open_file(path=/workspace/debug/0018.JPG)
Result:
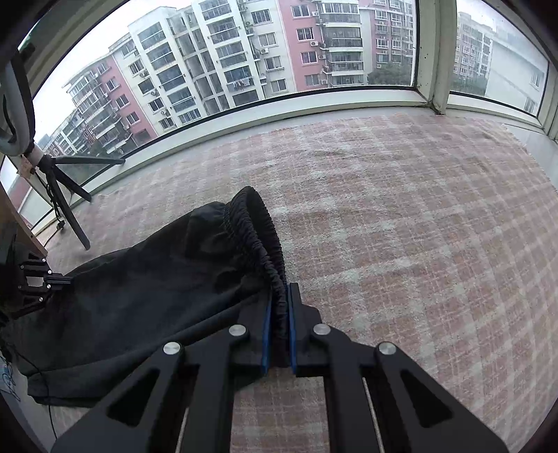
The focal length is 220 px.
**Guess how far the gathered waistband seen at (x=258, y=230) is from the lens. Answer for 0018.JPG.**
146 millimetres

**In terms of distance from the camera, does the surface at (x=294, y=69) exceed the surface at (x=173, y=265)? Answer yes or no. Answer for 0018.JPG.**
yes

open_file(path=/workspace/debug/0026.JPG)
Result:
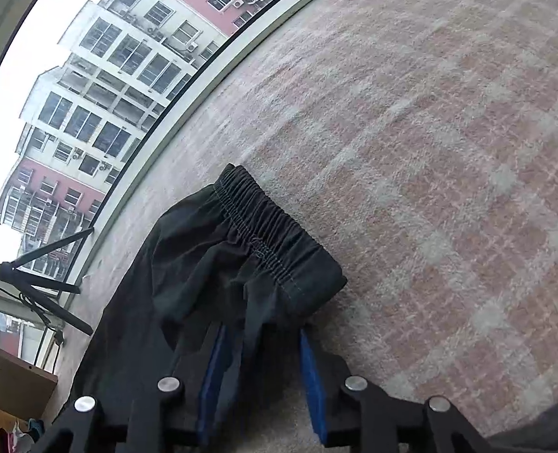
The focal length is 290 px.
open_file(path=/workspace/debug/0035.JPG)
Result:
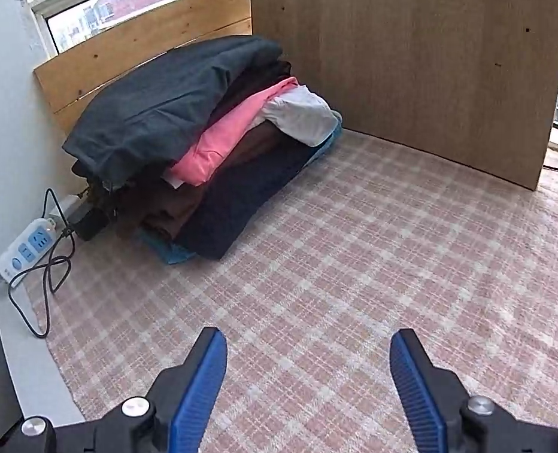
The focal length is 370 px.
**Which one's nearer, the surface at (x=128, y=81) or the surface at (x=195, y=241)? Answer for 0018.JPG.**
the surface at (x=195, y=241)

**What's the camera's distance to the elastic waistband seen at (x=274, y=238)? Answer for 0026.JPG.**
146 millimetres

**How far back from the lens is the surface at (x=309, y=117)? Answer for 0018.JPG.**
300 millimetres

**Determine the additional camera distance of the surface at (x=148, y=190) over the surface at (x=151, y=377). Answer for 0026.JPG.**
159 millimetres

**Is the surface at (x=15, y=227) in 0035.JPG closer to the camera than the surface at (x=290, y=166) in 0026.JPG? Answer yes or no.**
no

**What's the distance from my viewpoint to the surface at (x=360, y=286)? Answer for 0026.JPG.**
128 millimetres

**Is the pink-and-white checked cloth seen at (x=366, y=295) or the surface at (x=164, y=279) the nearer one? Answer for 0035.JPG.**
the pink-and-white checked cloth seen at (x=366, y=295)

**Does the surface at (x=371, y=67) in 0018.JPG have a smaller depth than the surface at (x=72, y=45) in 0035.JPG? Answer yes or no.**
yes

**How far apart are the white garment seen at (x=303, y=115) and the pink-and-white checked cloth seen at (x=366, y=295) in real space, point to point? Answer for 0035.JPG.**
248 millimetres

